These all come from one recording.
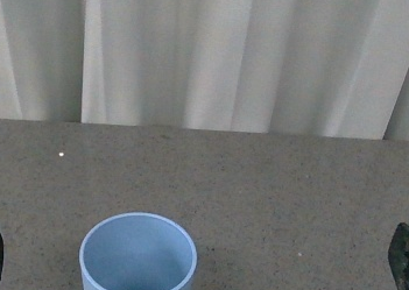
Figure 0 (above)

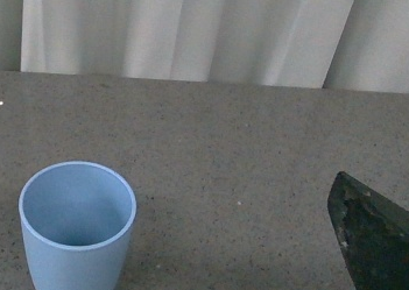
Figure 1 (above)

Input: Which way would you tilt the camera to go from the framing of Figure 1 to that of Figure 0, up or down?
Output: up
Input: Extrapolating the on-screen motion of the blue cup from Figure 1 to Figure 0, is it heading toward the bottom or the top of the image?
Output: the bottom
